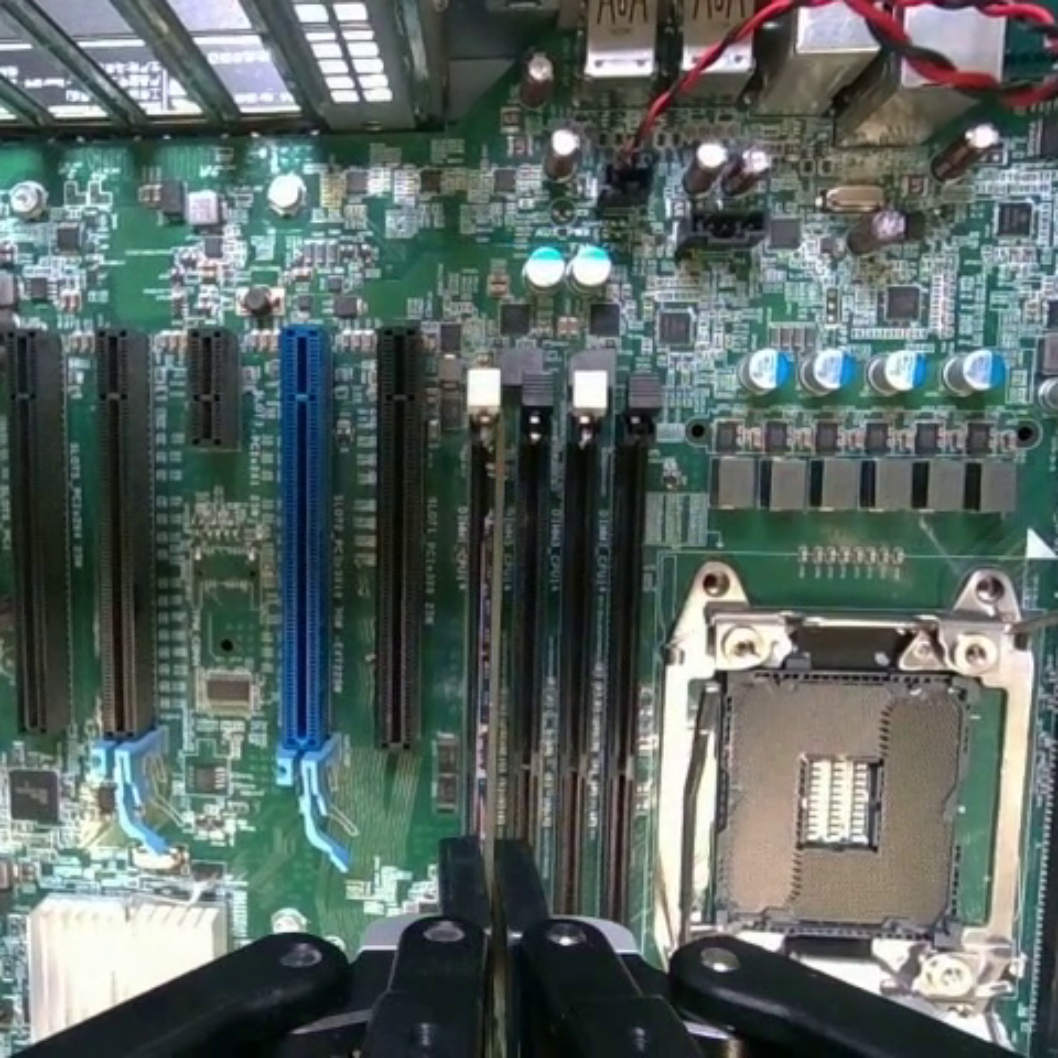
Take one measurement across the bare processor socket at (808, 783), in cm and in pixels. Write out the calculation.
True size ≈ 7.8 cm
Edges: (658, 777), (1026, 794)
Size in the image = √((1026 − 658)² + (794 − 777)²) = 368 px
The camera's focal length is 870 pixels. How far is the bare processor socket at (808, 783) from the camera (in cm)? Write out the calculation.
Depth = focal length × true size / size in the image = 870 × 7.8 / 368 = 18.4 cm
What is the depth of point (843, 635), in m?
0.18
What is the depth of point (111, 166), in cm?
19.1
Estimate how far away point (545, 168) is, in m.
0.18
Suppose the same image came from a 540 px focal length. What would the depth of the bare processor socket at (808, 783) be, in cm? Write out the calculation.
Depth = focal length × true size / size in the image = 540 × 7.8 / 368 = 11.4 cm
